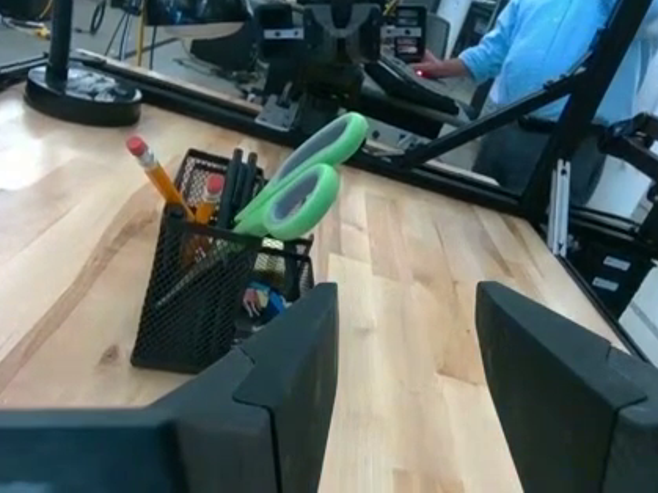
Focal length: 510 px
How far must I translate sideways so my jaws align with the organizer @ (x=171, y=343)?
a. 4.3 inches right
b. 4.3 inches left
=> b. 4.3 inches left
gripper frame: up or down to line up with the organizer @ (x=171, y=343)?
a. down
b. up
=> a. down
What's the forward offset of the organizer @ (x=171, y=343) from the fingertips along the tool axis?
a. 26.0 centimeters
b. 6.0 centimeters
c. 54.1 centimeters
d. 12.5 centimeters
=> d. 12.5 centimeters
